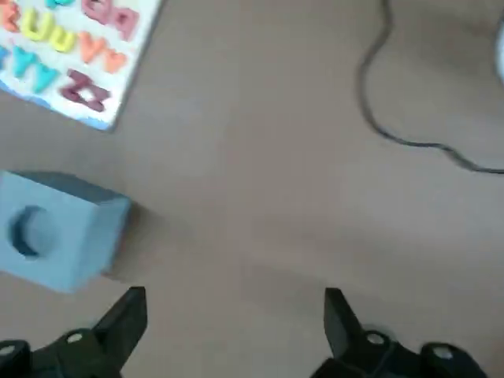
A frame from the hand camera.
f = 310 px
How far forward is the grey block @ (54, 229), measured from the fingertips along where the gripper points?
0.127 m
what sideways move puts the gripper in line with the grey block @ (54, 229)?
0.181 m to the left
